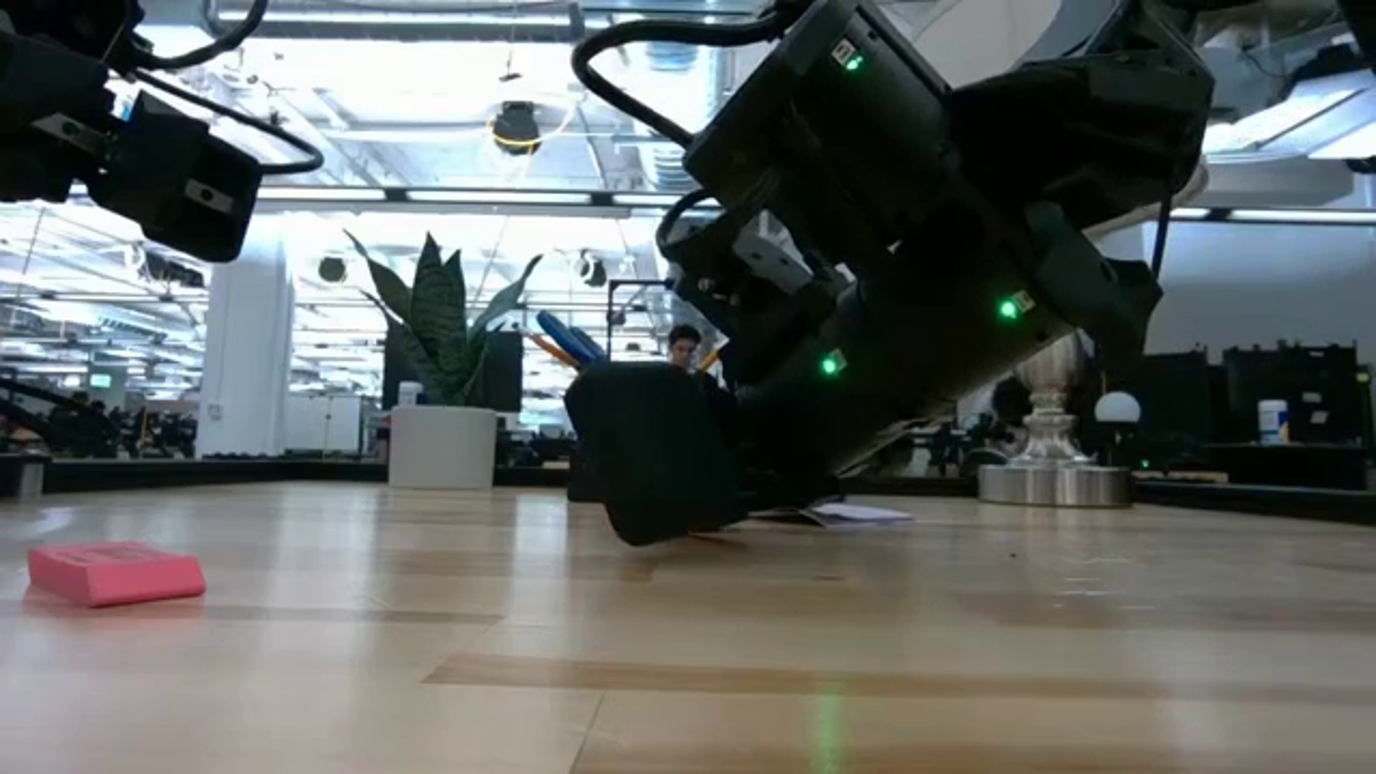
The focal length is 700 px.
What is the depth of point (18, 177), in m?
0.309
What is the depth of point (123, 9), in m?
0.334
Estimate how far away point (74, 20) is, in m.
0.321
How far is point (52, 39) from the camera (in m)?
0.318
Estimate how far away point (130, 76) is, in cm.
35.1
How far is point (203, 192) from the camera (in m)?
0.366
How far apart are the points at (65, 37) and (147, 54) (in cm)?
3.5
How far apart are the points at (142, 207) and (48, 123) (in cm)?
4.6
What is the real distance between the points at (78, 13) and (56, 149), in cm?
6.6
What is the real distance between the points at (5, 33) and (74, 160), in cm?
7.1
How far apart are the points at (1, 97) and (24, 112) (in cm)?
0.7
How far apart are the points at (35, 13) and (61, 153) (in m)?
0.061
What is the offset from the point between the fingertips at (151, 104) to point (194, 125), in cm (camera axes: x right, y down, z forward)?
0.6, 0.3, 1.5
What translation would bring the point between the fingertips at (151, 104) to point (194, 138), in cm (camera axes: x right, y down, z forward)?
0.6, 0.8, 1.5
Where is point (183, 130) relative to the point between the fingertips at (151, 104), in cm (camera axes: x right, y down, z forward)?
0.0, 0.4, 1.8
